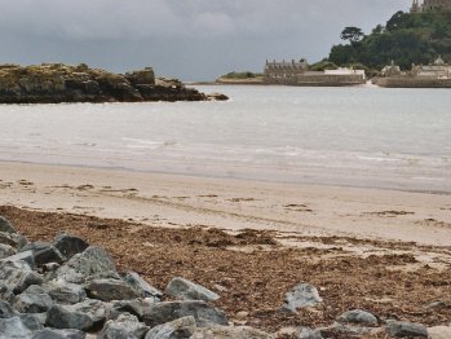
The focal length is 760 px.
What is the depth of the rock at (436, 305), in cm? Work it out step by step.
Edges: (426, 306), (447, 304)
Real size ≈ 20.3 cm
Apparent size = √((447 − 426)² + (306 − 304)²) = 21 px
Distance from the camera = focal length × real size ÷ apparent size = 760 × 20.3 ÷ 21 = 734.7 cm
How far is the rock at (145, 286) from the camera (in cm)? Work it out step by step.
Edges: (125, 272), (159, 298)
Real size ≈ 41.9 cm
Apparent size = √((159 − 125)² + (298 − 272)²) = 43 px
Distance from the camera = focal length × real size ÷ apparent size = 760 × 41.9 ÷ 43 = 740.6 cm
